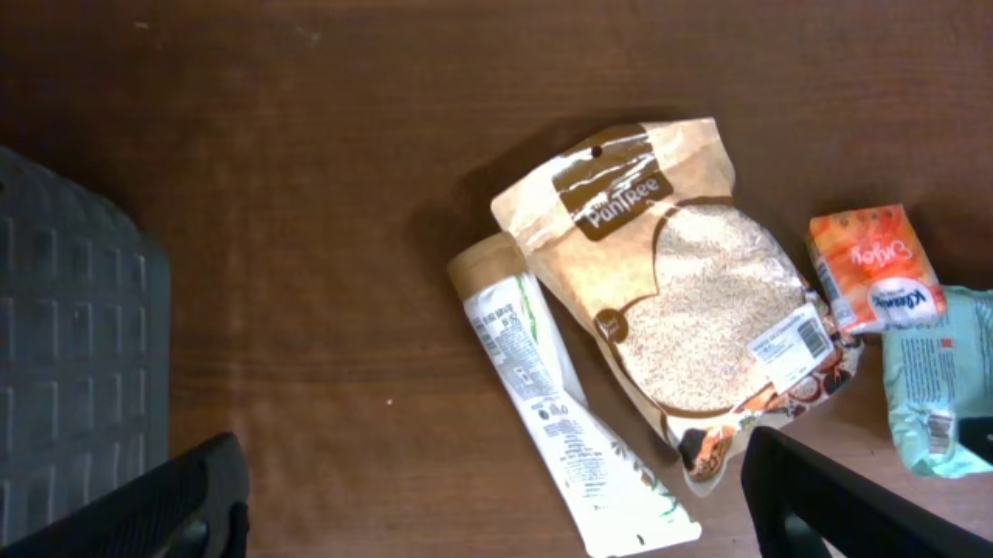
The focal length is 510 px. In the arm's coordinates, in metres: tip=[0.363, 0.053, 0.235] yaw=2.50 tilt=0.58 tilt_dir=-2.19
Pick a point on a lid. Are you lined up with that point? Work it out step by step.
Lid: at (491, 262)
Where the gripper would land: (499, 380)
Offset right in the picture ≈ -0.005 m
Offset up in the picture ≈ 0.070 m
Picture right, in the arm's axes = (cos(yaw), sin(yaw)) = (cos(2.50), sin(2.50)) = (-0.801, 0.598)
Picture up, in the arm's axes = (-sin(yaw), cos(yaw)) = (-0.598, -0.801)
Move = offset right · picture right + offset up · picture up = -0.005 · (-0.801, 0.598) + 0.070 · (-0.598, -0.801) = (-0.038, -0.059) m
New position = tip + move = (0.363, 0.053) + (-0.038, -0.059) = (0.325, -0.006) m
Length of the move = √((-0.038)² + (-0.059)²) = 0.070 m
Lined up (within 0.02 m)? 0.070 ≥ 0.02, so no
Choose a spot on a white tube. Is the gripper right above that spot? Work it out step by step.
White tube: at (632, 520)
Where the gripper would land: (499, 380)
Offset right in the picture ≈ 0.082 m
Offset up in the picture ≈ -0.083 m
Picture right, in the arm's axes = (cos(yaw), sin(yaw)) = (cos(2.50), sin(2.50)) = (-0.801, 0.598)
Picture up, in the arm's axes = (-sin(yaw), cos(yaw)) = (-0.598, -0.801)
Move = offset right · picture right + offset up · picture up = 0.082 · (-0.801, 0.598) + (-0.083) · (-0.598, -0.801) = (-0.016, 0.116) m
New position = tip + move = (0.363, 0.053) + (-0.016, 0.116) = (0.347, 0.169) m
Length of the move = √((-0.016)² + 0.116²) = 0.117 m
Lined up (within 0.02 m)? 0.117 ≥ 0.02, so no
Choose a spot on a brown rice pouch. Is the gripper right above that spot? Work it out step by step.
Brown rice pouch: at (671, 273)
Where the gripper would land: (499, 380)
Offset right in the picture ≈ 0.113 m
Offset up in the picture ≈ 0.069 m
Picture right, in the arm's axes = (cos(yaw), sin(yaw)) = (cos(2.50), sin(2.50)) = (-0.801, 0.598)
Picture up, in the arm's axes = (-sin(yaw), cos(yaw)) = (-0.598, -0.801)
Move = offset right · picture right + offset up · picture up = 0.113 · (-0.801, 0.598) + 0.069 · (-0.598, -0.801) = (-0.132, 0.012) m
New position = tip + move = (0.363, 0.053) + (-0.132, 0.012) = (0.231, 0.065) m
Length of the move = √((-0.132)² + 0.012²) = 0.133 m
Lined up (within 0.02 m)? 0.133 ≥ 0.02, so no
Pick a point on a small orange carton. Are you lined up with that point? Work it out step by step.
Small orange carton: at (874, 268)
Where the gripper would land: (499, 380)
Offset right in the picture ≈ 0.232 m
Offset up in the picture ≈ 0.071 m
Picture right, in the arm's axes = (cos(yaw), sin(yaw)) = (cos(2.50), sin(2.50)) = (-0.801, 0.598)
Picture up, in the arm's axes = (-sin(yaw), cos(yaw)) = (-0.598, -0.801)
Move = offset right · picture right + offset up · picture up = 0.232 · (-0.801, 0.598) + 0.071 · (-0.598, -0.801) = (-0.228, 0.082) m
New position = tip + move = (0.363, 0.053) + (-0.228, 0.082) = (0.135, 0.135) m
Length of the move = √((-0.228)² + 0.082²) = 0.242 m
Lined up (within 0.02 m)? 0.242 ≥ 0.02, so no
